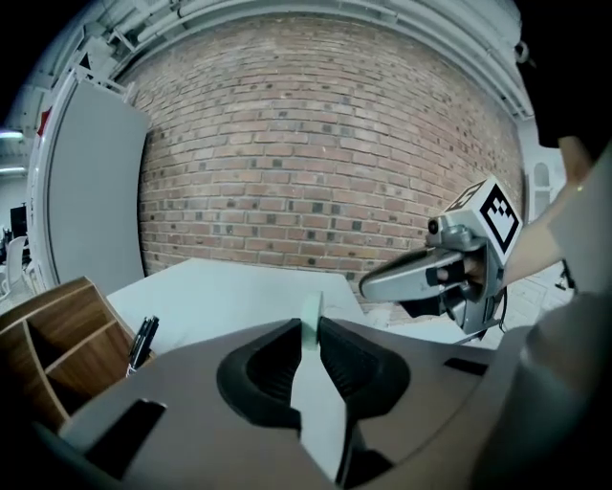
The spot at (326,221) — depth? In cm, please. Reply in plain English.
The camera sees the spot at (326,221) at a depth of 60.6 cm.

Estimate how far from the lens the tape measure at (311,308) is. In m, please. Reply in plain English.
The tape measure at (311,308) appears at a camera distance of 0.108 m.

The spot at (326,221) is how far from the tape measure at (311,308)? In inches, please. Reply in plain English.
distance from the tape measure at (311,308) to the spot at (326,221) is roughly 20.7 in

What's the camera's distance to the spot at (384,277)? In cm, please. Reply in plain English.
The camera sees the spot at (384,277) at a depth of 13.6 cm.

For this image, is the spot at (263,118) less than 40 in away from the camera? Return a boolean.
true

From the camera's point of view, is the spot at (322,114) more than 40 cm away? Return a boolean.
true

